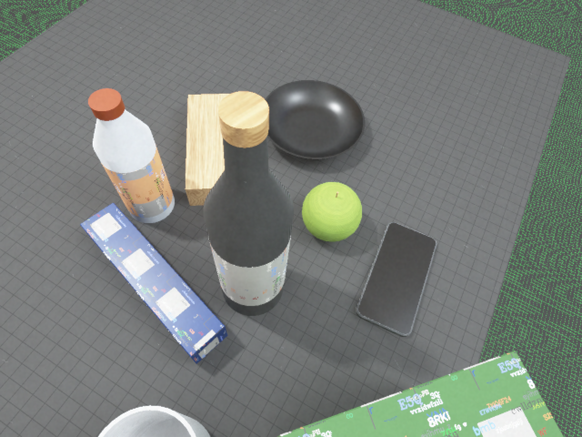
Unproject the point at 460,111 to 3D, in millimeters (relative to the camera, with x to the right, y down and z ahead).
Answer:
(284, -179, 673)

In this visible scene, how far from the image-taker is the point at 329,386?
44.7 centimetres

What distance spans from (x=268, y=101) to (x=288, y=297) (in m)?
0.306

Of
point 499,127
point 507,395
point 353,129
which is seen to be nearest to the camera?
point 507,395

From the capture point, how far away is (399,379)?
0.456 metres

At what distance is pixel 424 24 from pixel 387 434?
0.771 metres

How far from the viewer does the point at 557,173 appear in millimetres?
1483

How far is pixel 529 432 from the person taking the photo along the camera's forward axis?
24.6cm

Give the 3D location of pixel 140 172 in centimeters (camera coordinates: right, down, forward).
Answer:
(-16.6, -5.1, 44.3)

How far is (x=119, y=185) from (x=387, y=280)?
1.120ft

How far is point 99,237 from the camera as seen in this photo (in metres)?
0.472

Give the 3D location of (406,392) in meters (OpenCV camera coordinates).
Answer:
(0.073, 0.110, 0.253)

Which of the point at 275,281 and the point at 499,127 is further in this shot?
the point at 499,127

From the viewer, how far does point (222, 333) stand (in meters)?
0.443

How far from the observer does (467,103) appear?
2.242 feet

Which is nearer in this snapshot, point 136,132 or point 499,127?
point 136,132

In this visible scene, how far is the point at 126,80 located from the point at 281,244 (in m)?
0.481

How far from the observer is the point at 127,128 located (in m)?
0.406

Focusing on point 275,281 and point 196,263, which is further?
point 196,263

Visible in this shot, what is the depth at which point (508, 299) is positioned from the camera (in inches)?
48.21

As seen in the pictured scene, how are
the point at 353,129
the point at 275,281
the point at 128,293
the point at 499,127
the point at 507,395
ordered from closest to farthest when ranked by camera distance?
1. the point at 507,395
2. the point at 275,281
3. the point at 128,293
4. the point at 353,129
5. the point at 499,127

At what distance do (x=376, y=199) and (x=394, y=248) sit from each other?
82mm

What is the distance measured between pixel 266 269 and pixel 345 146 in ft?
0.983
